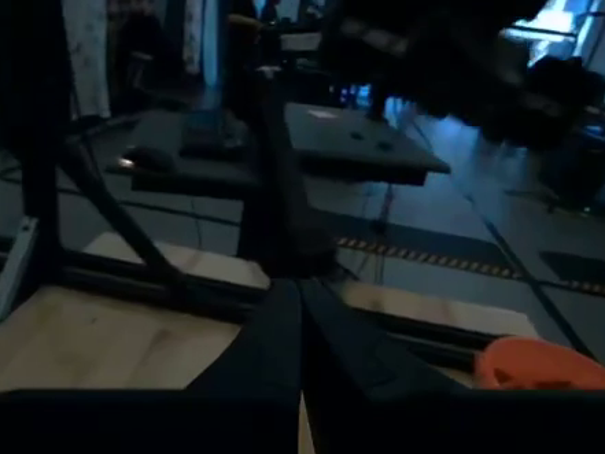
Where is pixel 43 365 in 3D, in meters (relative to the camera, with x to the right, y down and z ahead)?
(-0.305, 0.163, 0.493)

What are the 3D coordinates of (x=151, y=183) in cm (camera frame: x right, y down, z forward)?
(-33.6, -9.7, 95.9)

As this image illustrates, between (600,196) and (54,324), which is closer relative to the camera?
(54,324)

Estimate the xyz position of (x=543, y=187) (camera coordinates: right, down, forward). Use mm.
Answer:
(2398, -399, 4714)

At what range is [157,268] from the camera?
1.988 ft

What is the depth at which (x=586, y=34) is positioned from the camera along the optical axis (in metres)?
4.851

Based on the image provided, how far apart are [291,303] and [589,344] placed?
271.9 centimetres

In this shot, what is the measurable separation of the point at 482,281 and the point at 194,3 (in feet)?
11.803

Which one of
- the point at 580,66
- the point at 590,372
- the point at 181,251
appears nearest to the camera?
the point at 580,66

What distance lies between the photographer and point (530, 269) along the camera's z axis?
3.035 m

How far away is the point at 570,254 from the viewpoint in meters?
3.347

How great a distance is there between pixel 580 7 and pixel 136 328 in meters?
5.754

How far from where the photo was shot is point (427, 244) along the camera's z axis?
3105 millimetres

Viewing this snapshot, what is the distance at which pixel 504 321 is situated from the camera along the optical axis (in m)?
0.756

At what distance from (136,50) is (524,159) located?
4.487 meters

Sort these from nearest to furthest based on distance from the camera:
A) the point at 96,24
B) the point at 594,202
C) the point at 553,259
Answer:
the point at 553,259 → the point at 96,24 → the point at 594,202

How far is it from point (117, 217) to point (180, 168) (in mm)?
422

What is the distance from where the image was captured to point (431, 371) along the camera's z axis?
66 mm

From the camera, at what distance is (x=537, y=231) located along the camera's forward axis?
12.000 feet

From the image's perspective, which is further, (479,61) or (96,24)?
(96,24)

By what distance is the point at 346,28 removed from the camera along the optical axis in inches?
11.41

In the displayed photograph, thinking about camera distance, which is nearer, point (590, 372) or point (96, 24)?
point (590, 372)

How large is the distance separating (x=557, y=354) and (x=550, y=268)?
2929 mm
